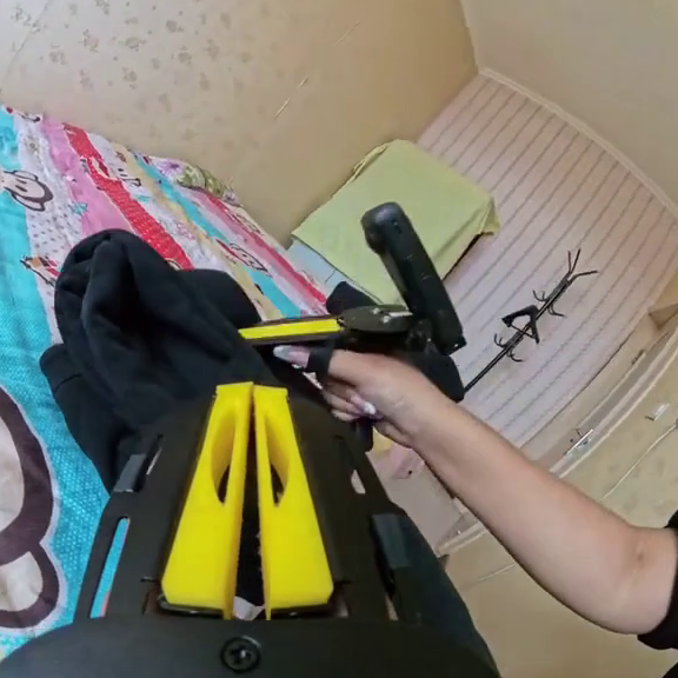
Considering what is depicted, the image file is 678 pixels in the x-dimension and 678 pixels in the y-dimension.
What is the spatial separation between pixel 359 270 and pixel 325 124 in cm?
105.6

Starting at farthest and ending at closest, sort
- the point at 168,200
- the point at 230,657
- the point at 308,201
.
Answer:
the point at 308,201 → the point at 168,200 → the point at 230,657

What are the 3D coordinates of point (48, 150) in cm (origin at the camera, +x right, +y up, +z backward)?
(-84.0, 65.7, -69.2)

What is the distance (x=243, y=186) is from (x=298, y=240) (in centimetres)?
69.8

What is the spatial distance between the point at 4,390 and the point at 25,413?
27mm

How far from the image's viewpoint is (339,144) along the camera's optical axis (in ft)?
7.54

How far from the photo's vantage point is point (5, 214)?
12.67 inches

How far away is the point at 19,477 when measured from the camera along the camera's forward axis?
128mm

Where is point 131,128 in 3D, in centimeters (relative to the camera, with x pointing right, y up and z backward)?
(-91.9, 108.6, -125.1)

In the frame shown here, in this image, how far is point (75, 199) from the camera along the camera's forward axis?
1.789 ft

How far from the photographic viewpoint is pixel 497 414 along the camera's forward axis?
2.55 metres

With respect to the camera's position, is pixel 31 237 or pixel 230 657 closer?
pixel 230 657

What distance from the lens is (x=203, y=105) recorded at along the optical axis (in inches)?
56.79

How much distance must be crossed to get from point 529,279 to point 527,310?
0.42 metres

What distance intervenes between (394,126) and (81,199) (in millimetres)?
2633

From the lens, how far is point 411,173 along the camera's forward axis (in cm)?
247.2

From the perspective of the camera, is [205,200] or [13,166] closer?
[13,166]

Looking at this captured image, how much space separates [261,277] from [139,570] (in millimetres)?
977

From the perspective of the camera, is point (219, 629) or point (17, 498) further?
point (17, 498)

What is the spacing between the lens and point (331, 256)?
249.6cm

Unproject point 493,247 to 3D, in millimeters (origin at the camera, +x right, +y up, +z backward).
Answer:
(1270, 755, -2588)

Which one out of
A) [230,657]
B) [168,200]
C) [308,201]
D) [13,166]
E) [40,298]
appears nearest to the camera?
[230,657]

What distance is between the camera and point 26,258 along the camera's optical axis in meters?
0.30
